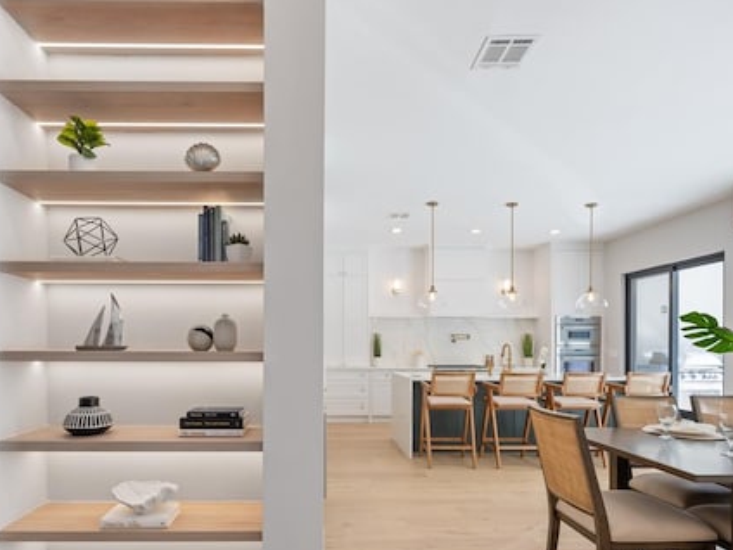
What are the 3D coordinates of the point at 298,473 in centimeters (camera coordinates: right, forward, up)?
(-24, 185, -70)

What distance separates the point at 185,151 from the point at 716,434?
3.04 meters

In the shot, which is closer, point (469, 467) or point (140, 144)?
point (140, 144)

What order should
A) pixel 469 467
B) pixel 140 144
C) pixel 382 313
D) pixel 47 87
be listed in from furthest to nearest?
pixel 382 313, pixel 469 467, pixel 140 144, pixel 47 87

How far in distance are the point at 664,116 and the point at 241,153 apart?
3207 millimetres

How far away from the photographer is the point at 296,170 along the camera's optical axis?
1.90 m

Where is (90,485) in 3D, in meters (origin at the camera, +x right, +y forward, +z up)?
(-1.16, 2.09, -0.89)

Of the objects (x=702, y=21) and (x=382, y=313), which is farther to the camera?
(x=382, y=313)

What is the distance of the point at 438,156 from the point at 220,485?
3446 millimetres

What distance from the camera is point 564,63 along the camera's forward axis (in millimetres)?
3421

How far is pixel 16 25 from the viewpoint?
2022 millimetres

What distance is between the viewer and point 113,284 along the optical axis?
2.19 m

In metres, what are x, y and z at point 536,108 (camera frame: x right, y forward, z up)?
(1.14, 3.97, 1.14)

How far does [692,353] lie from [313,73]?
6.41 metres

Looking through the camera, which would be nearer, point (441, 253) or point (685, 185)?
point (685, 185)

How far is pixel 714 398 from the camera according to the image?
3.65 m

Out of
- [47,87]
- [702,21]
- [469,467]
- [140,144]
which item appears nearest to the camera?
[47,87]

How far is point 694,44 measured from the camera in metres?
3.26

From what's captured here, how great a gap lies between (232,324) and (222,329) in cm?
5

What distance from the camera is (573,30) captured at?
309 cm

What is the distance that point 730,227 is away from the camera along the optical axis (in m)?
5.92

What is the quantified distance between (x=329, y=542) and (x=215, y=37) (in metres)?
2.80

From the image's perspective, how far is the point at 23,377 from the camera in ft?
6.37
